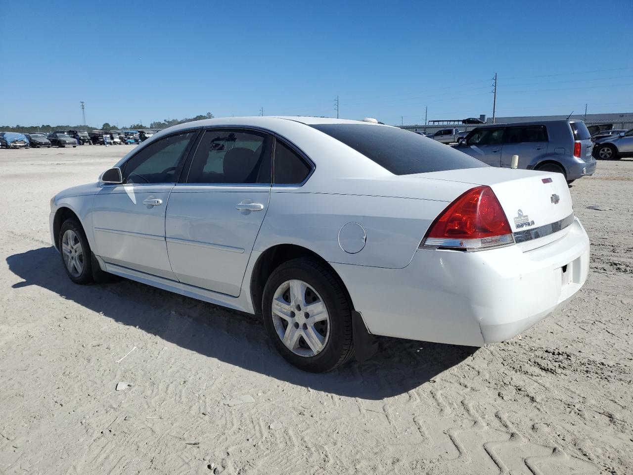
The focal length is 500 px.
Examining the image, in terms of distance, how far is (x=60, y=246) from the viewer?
17.8 feet

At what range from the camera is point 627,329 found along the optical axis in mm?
3777

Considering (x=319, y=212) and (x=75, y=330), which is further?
(x=75, y=330)

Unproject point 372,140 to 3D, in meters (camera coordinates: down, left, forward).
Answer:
(-0.67, -0.39, 3.46)

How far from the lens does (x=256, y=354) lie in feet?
11.8

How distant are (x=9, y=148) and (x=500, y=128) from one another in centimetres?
4706

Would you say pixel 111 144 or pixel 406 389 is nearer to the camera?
pixel 406 389

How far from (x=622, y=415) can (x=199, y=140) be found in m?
3.40

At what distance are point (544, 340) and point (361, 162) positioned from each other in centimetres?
192

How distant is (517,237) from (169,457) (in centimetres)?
212

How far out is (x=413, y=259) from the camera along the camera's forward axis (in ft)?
8.70

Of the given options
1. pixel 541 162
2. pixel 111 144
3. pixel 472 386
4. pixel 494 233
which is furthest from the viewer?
pixel 111 144

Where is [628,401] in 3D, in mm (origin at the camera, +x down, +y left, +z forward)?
(927, -1763, 2828)

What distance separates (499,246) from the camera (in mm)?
2598

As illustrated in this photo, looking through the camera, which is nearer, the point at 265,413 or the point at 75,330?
the point at 265,413

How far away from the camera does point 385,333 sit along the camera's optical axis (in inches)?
114

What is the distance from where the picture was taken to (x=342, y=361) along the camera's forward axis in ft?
10.2

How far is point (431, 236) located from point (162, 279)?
2524 millimetres

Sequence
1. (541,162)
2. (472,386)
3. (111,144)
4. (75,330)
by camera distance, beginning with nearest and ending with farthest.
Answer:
(472,386) < (75,330) < (541,162) < (111,144)

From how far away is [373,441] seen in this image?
8.42ft

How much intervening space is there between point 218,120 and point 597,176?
567 inches

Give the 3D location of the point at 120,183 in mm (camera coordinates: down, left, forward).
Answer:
(-489, 1782, 4559)

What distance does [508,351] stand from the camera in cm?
351
